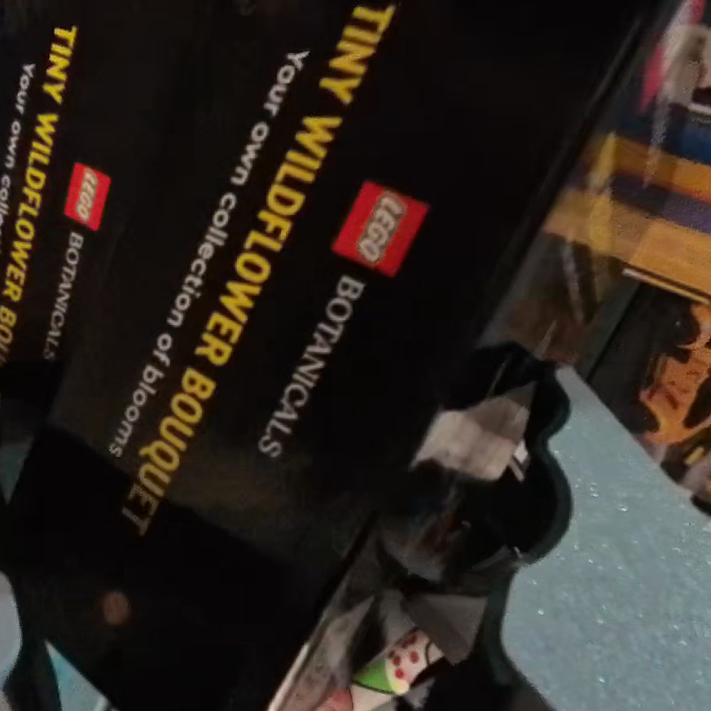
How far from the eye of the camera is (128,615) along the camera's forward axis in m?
0.098

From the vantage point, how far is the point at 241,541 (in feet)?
0.304

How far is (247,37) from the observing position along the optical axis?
0.099 metres

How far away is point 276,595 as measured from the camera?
90 mm

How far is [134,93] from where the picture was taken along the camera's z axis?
114mm

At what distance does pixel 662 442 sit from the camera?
1.836 feet

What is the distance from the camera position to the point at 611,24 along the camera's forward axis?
3.20 inches

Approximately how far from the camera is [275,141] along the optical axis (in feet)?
0.315

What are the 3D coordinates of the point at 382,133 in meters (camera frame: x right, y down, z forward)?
(0.002, -0.028, 0.090)

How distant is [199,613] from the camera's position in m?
0.094
